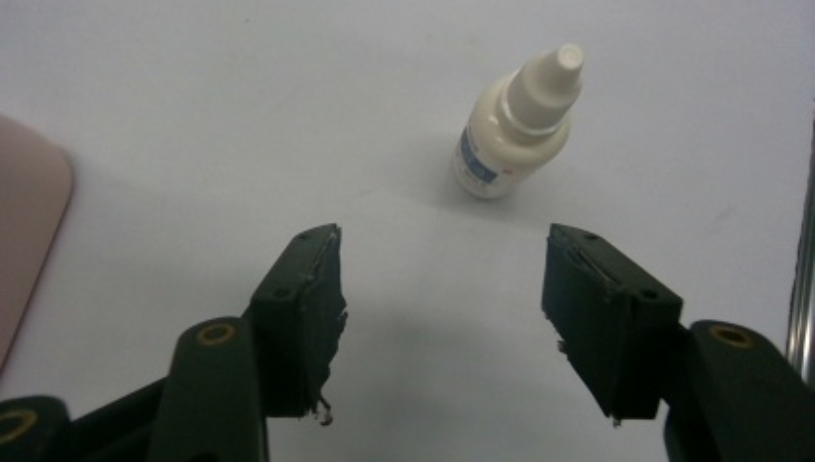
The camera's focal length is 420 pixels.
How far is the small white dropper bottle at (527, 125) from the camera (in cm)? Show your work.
Real span ≈ 2.8 cm
Edges: (493, 83), (552, 156)
Span in pixels = √((552 - 493)² + (156 - 83)²) = 94 px
Distance from the camera = focal length · real span / span in pixels = 420 · 2.8 / 94 = 12.5 cm
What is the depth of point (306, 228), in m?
0.17
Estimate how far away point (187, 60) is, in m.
0.18
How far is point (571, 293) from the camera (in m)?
0.09
